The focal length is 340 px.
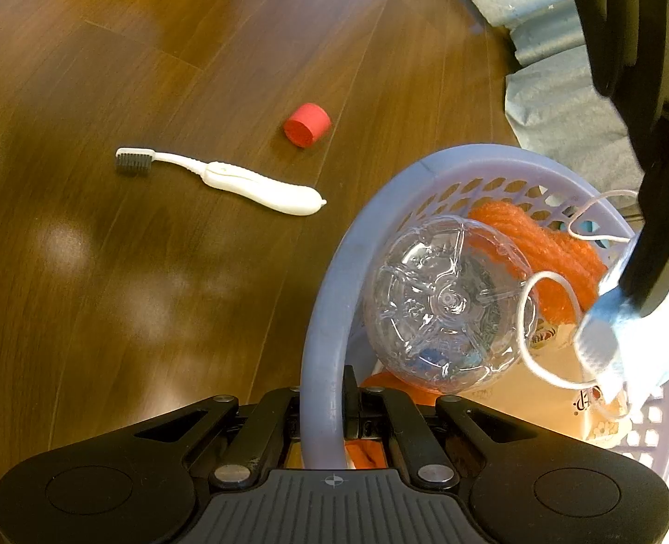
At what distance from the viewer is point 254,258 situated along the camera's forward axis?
0.284m

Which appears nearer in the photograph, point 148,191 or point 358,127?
point 148,191

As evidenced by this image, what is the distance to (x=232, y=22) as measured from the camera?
1.020 feet

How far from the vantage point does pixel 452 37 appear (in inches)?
23.72

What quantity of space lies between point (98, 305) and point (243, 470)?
213mm

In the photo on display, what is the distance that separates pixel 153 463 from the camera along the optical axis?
0.185 ft

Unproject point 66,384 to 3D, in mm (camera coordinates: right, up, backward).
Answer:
(-182, -72, -185)

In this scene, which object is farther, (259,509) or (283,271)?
(283,271)

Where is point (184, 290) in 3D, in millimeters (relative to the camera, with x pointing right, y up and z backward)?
(-110, -12, -247)

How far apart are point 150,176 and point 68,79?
132mm

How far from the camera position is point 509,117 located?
0.653 m

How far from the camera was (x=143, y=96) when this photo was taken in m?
0.249

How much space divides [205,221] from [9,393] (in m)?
0.201

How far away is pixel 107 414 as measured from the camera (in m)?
0.198

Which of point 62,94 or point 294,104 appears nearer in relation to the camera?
point 62,94

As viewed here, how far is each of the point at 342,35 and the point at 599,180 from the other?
0.626 m

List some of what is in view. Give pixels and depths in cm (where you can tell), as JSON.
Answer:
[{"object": "mask", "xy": [622, 345]}, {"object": "red cap", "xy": [308, 125], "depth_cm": 30.4}, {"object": "clear plastic bottle", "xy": [441, 304]}, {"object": "white toothbrush", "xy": [242, 183], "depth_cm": 27.9}]

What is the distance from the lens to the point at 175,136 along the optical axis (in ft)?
0.857
